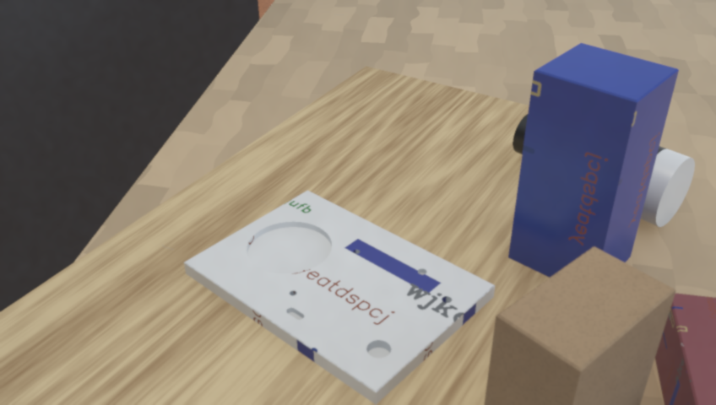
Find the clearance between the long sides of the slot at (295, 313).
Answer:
0.5cm.
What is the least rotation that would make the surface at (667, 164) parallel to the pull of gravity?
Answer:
70°.
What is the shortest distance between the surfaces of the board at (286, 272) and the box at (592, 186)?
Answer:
3.4cm.
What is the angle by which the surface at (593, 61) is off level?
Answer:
0°.
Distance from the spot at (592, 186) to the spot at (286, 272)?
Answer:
17.1cm.
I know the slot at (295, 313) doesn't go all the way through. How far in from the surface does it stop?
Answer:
0.3cm.
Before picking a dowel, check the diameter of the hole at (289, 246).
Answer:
5.0cm.
